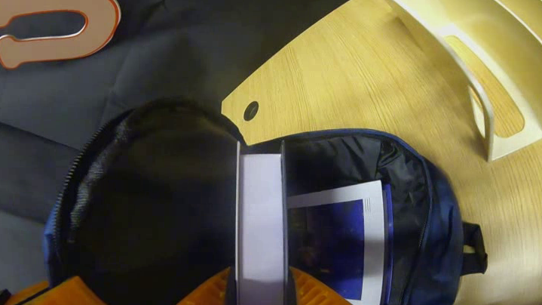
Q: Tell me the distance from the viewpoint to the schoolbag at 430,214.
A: 20.3cm.
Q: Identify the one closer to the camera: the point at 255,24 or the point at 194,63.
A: The point at 255,24.
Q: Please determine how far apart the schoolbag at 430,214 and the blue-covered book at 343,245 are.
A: 10.3cm.
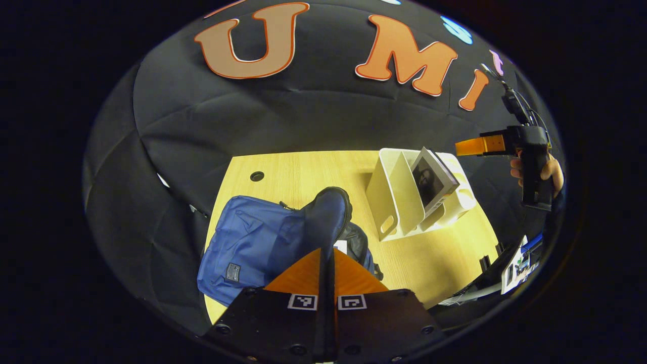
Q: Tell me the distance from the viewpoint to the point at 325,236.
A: 15.1cm.
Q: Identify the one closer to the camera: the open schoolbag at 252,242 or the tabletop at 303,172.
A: The open schoolbag.
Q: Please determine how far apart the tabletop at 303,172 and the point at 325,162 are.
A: 11.1cm.
